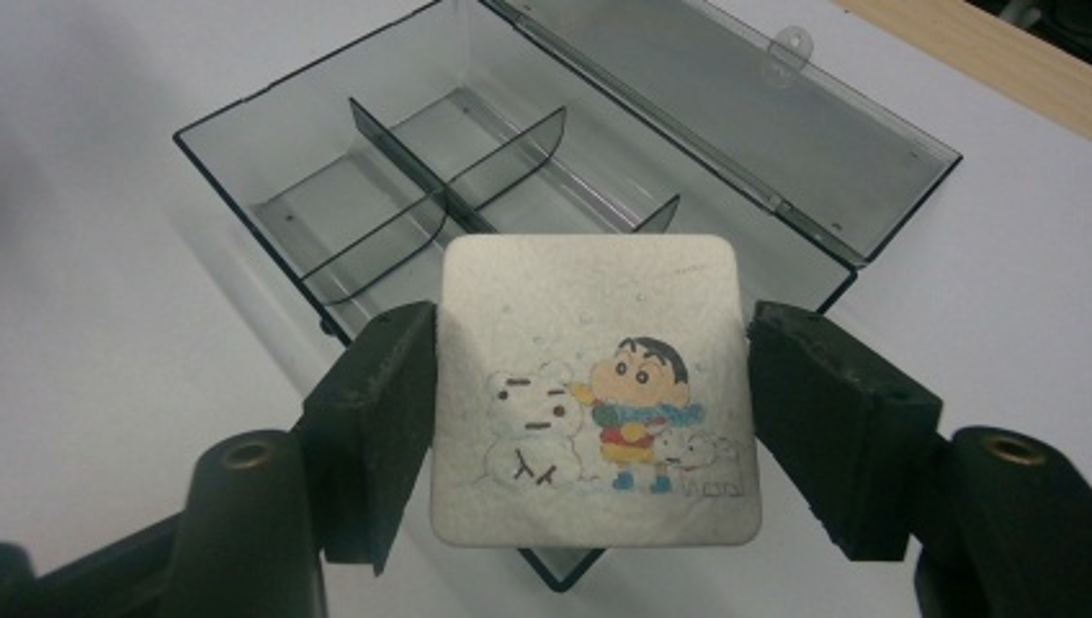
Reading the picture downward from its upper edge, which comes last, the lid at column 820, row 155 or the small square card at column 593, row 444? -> the small square card
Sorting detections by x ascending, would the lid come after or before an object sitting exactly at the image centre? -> after
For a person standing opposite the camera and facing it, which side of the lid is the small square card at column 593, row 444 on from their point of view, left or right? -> right
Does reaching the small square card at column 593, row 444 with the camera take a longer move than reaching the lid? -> no
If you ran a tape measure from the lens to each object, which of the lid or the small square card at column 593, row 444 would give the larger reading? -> the lid
